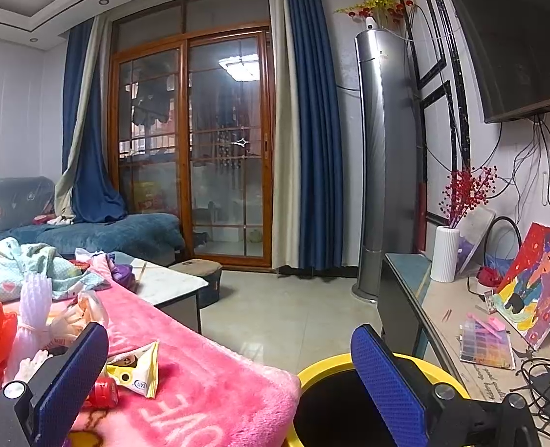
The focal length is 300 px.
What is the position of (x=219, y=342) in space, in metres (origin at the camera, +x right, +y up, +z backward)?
(-0.258, -0.577, -1.356)

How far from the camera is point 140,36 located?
97.31 inches

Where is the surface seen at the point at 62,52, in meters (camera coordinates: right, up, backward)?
(-2.357, 2.097, -2.427)

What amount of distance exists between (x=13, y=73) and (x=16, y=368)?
3734mm

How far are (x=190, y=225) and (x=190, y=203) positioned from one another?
0.673 feet

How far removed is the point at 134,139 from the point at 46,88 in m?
1.49

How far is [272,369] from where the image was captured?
337mm

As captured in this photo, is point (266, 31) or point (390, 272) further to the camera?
point (266, 31)

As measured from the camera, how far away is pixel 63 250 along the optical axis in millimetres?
1632

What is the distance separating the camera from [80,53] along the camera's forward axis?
2.25 metres

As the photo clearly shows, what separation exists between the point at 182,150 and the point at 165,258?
969 mm

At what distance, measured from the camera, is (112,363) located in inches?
10.81

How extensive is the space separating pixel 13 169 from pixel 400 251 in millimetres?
3714

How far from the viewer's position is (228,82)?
8.053 feet

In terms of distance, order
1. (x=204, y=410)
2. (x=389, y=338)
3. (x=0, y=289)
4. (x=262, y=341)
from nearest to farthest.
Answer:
(x=204, y=410)
(x=0, y=289)
(x=389, y=338)
(x=262, y=341)

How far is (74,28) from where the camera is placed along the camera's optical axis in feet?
7.26

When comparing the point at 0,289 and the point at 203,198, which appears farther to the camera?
the point at 203,198

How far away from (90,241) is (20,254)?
128.7cm

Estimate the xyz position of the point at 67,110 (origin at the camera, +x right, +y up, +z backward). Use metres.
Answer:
(-1.997, 1.184, -2.296)

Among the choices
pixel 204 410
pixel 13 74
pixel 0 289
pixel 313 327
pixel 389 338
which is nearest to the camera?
pixel 204 410

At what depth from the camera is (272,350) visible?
1.31 m

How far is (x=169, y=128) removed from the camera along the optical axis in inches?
101.49

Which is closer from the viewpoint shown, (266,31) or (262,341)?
(262,341)
